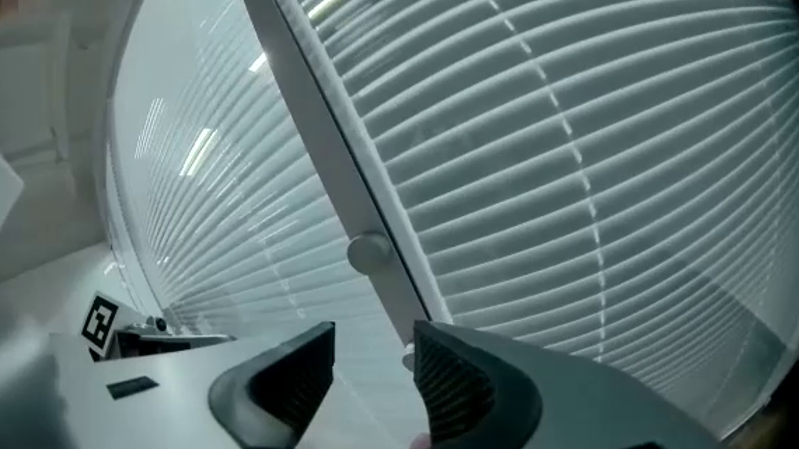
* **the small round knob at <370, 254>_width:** 3.5 centimeters
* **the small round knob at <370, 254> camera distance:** 16.2 centimeters
